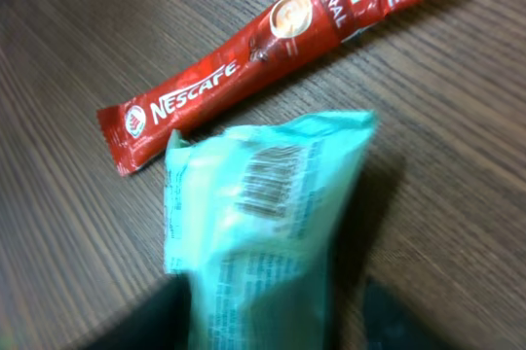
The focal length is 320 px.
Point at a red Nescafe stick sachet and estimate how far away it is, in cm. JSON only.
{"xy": [302, 27], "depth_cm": 10.7}
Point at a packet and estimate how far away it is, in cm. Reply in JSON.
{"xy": [261, 180], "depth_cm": 8.4}
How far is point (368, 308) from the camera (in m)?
0.080
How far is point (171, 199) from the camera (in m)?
0.100
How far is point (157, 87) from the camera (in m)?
0.143
